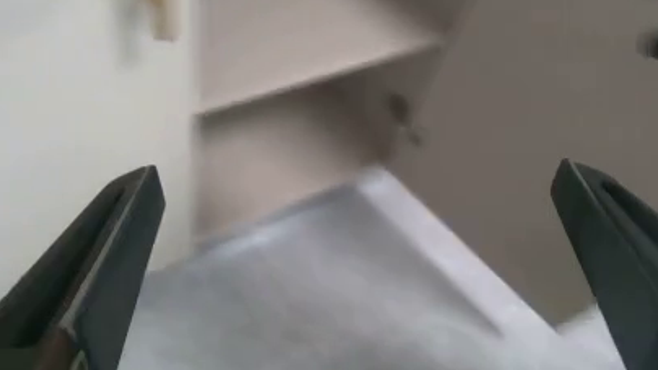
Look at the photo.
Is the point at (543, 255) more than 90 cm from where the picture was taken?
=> No.
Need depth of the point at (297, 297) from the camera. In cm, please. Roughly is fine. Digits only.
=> 86
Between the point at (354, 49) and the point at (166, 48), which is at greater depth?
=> point at (354, 49)
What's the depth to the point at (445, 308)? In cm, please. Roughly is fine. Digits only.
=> 92
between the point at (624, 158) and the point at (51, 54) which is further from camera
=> point at (624, 158)
